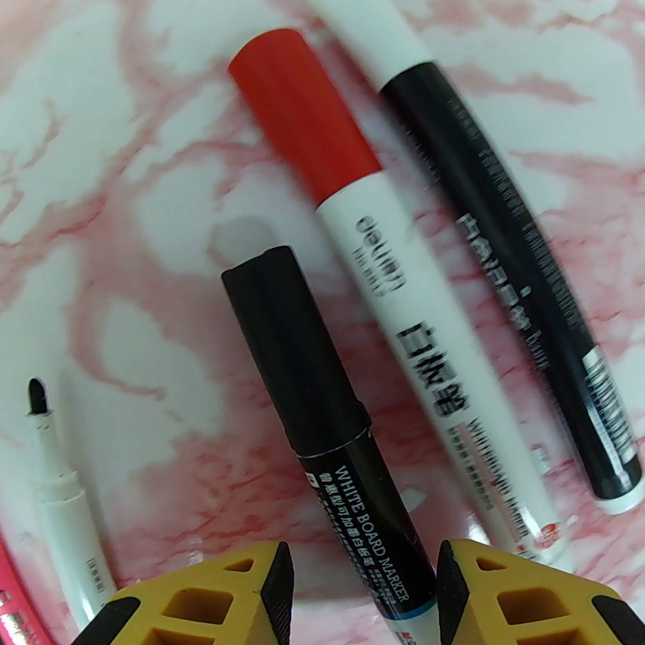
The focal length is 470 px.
What left-right and up-down translation of the end effector aligns it with the white cap at column 368, row 24, leaving depth alone? Needs 0.8cm to the right and 10.2cm up to point at the white cap at column 368, row 24.
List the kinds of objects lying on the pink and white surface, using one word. Markers
quick one: wrist camera frame, up or down for the fingers to point at the black pen cap at column 293, row 361 In the picture, up.
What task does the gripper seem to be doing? Picking up the black whiteboard marker
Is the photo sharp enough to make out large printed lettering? Yes, the larger lettering is readable, though the image is a little soft.
